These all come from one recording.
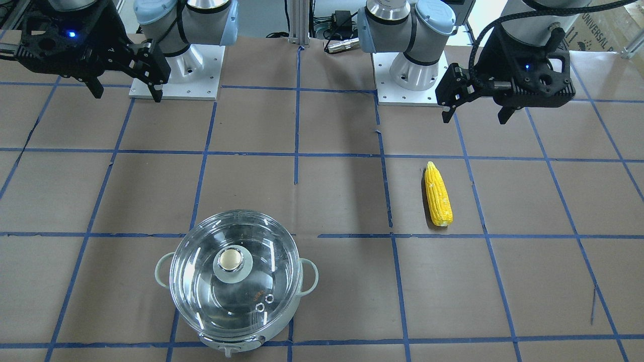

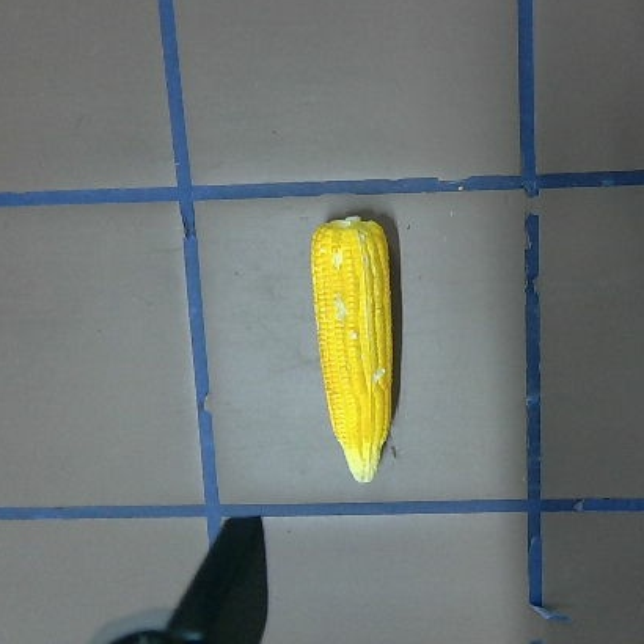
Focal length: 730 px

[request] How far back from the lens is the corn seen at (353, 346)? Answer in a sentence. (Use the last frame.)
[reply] The image puts the corn seen at (353, 346) at a depth of 47.3 centimeters.
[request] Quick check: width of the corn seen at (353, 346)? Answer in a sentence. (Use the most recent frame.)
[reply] To fit around the corn seen at (353, 346), the fingers should spread 5.0 centimeters.
